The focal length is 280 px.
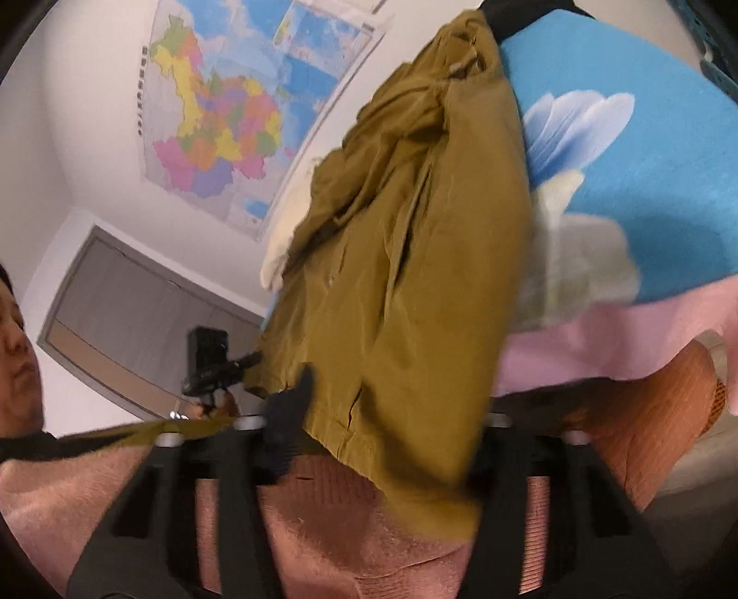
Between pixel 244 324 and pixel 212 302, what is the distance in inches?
9.95

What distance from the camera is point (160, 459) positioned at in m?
0.06

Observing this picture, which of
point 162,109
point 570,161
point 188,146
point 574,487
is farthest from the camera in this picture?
point 188,146

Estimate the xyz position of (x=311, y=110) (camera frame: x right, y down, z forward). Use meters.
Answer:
(-0.140, -0.449, 0.555)

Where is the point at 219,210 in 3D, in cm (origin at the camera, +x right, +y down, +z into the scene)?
(-59.3, -35.1, 96.7)

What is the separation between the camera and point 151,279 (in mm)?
1418

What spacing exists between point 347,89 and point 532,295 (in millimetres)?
614

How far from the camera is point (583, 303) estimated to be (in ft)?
0.25

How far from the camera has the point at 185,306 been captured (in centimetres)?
151.0

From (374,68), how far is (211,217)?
2.939ft

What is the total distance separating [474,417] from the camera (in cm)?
7.6

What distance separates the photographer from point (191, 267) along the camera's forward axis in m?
1.51

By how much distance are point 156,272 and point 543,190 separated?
1.97m

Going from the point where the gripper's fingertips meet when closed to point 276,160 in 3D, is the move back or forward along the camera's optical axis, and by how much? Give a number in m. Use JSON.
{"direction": "forward", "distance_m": 0.585}

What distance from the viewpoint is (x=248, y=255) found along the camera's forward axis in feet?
4.06

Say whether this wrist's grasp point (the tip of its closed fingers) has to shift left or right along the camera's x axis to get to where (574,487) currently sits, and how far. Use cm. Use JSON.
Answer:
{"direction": "right", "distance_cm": 5.1}

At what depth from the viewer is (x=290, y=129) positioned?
2.004 feet

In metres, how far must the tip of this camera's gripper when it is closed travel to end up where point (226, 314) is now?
1.76

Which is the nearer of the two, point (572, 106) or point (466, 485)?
point (466, 485)

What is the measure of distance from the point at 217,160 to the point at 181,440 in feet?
3.06

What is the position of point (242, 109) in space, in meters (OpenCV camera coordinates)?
(-0.332, -0.495, 0.565)

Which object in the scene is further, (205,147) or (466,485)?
(205,147)

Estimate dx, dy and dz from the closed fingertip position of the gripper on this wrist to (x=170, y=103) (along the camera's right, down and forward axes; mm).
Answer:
(-593, -618, 401)

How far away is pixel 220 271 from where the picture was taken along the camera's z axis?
1.46 metres

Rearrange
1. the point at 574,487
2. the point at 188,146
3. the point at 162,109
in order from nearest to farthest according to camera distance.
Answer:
the point at 574,487
the point at 162,109
the point at 188,146

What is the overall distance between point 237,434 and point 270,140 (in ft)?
2.56

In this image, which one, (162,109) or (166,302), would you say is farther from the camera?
(166,302)
